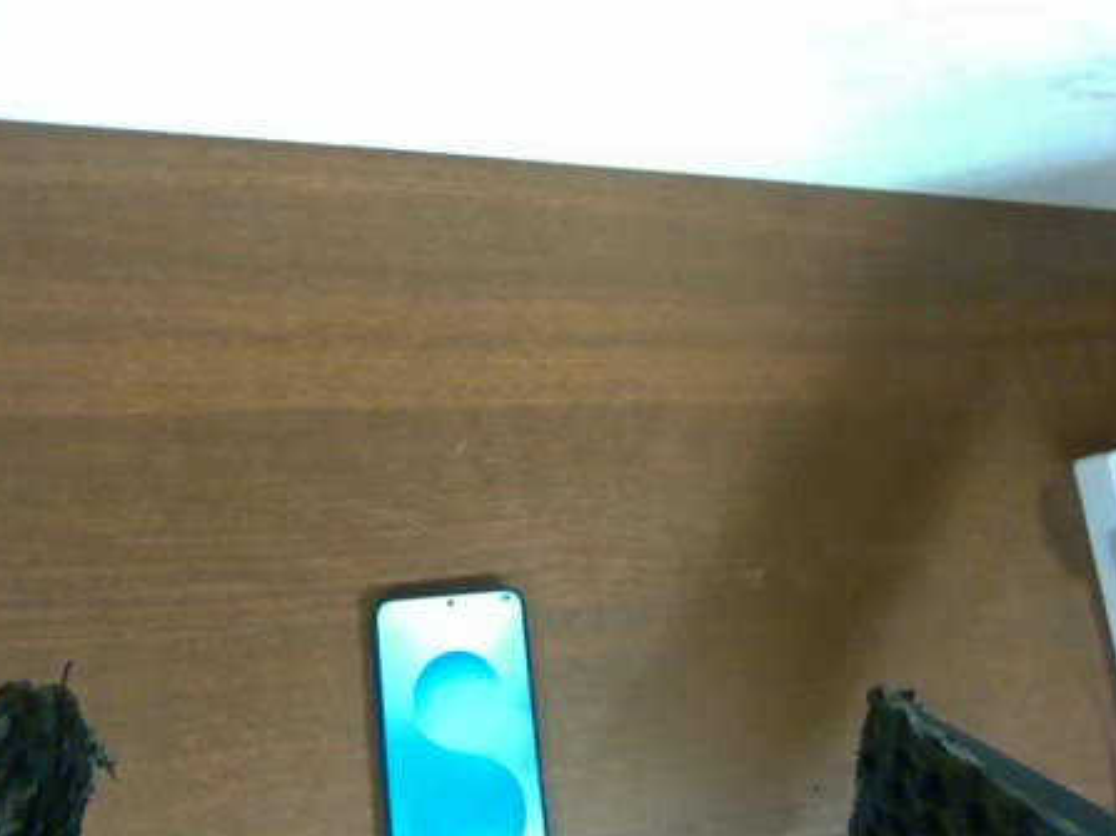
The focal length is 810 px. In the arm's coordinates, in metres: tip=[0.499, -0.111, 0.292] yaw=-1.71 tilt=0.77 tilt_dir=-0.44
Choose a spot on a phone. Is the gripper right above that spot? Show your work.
Phone: pixel (463, 752)
Spot straight below the gripper: (302, 690)
Gap right in the image: about 0.075 m
Gap up in the image: about -0.027 m
Image right, in the arm's axes = (cos(yaw), sin(yaw)) = (cos(-1.71), sin(-1.71)) = (-0.139, -0.990)
Image up, in the arm's axes = (-sin(yaw), cos(yaw)) = (0.990, -0.139)
Move = gap right * image right + gap up * image up = 0.075 * (-0.139, -0.990) + (-0.027) * (0.990, -0.139) = (-0.037, -0.070) m
Target = tip + move = (0.499, -0.111) + (-0.037, -0.070) = (0.462, -0.181) m
Length of the move = sqrt((-0.037)^2 + (-0.070)^2) = 0.079 m
Lined up (within 0.02 m)? 0.079 >= 0.02, so no
